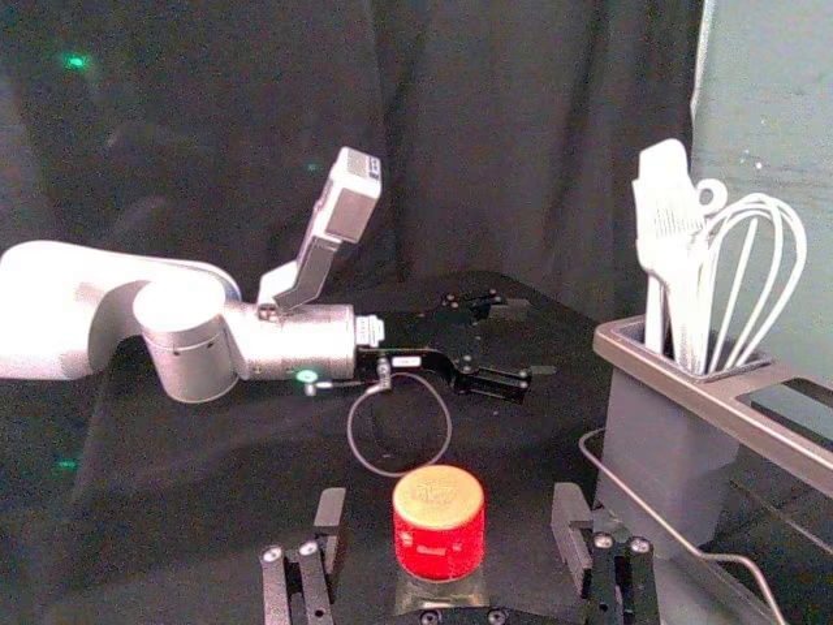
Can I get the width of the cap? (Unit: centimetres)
About 3 cm.
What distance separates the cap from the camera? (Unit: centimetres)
About 16 cm.
